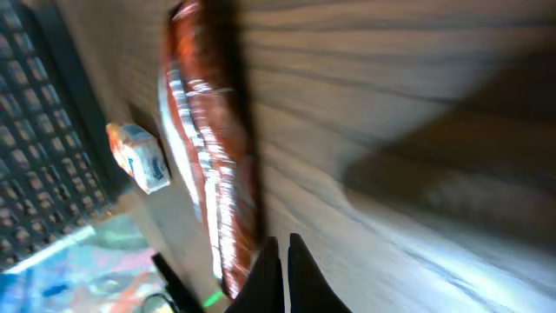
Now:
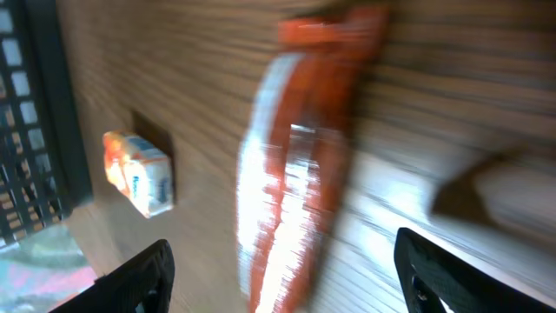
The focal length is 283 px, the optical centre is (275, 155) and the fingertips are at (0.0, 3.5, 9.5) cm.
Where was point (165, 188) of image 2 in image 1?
[157, 166]
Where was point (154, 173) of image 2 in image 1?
[143, 153]
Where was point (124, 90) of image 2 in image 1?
[118, 86]
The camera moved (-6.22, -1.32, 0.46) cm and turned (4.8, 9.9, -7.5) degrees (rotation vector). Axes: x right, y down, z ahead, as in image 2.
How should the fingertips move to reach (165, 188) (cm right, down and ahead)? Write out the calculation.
Match in image 1: (157, 166)
Lens distortion: small
With the camera's turn undone = (157, 166) rotated by (-4.8, -9.9, 7.5) degrees = (92, 172)
Shift in x = 92 - 165 = -73 px
Pixels from centre = 92 - 275 = -183 px
Depth = (focal length × move right - pixels from centre × move ahead) / shift = (283 × (-6.22) - (-183) × 0.46) / (-73) = (-1760.26 - (-84.18)) / (-73) = -1676.08 / (-73) = 23.0 cm
Right of the camera = (x - centre x) × depth / focal length = (165 - 275) × 23.0 / 283 = -8.9 cm
Down from the camera = (y - centre y) × depth / focal length = (188 - 155) × 23.0 / 283 = 2.7 cm
From the fingertips = (right, down, depth) - fingertips = (-8.9, 2.7, 23.0) - (0.0, 3.5, 9.5) = (-8.9, -0.8, 13.5) cm
Would the fingertips close on that exact spot? no
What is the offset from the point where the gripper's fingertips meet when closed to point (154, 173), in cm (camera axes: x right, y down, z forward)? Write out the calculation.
Match in image 1: (143, 153)
Lens distortion: small
With the camera's turn undone = (143, 153) rotated by (-4.8, -9.9, 7.5) degrees = (78, 155)
Shift in x = 78 - 154 = -76 px
Pixels from centre = 78 - 275 = -197 px
Depth = (focal length × move right - pixels from centre × move ahead) / shift = (283 × (-6.22) - (-197) × 0.46) / (-76) = (-1760.26 - (-90.62)) / (-76) = -1669.64 / (-76) = 22.0 cm
Right of the camera = (x - centre x) × depth / focal length = (154 - 275) × 22.0 / 283 = -9.4 cm
Down from the camera = (y - centre y) × depth / focal length = (173 - 155) × 22.0 / 283 = 1.4 cm
From the fingertips = (right, down, depth) - fingertips = (-9.4, 1.4, 22.0) - (0.0, 3.5, 9.5) = (-9.4, -2.1, 12.5) cm
Would the fingertips close on that exact spot? no
